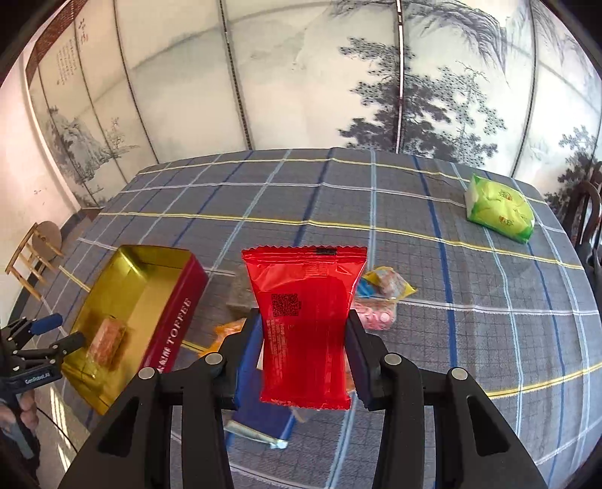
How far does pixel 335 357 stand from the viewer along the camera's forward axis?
10.3 centimetres

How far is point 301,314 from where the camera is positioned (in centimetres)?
10.7

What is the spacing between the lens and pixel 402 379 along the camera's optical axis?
2.47 inches

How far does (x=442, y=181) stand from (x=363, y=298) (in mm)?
352

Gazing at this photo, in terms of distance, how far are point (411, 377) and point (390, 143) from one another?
0.690m

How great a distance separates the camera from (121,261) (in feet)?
0.987

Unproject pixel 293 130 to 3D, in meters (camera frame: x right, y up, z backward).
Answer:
(-0.027, 0.396, -0.662)

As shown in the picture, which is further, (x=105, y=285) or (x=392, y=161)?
(x=392, y=161)

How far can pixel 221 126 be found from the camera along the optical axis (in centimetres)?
69.2

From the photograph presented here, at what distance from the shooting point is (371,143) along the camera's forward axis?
61.7cm

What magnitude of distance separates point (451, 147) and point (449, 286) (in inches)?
21.95

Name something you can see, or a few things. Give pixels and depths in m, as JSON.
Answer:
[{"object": "red packet", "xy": [306, 322], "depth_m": 0.107}]

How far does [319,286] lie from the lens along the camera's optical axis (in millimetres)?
107

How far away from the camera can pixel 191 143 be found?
76.3 cm

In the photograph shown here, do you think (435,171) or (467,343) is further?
(435,171)

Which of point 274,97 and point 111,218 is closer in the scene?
point 111,218

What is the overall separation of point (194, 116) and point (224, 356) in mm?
882

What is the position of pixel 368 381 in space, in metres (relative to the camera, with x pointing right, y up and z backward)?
(0.022, -0.043, -0.068)
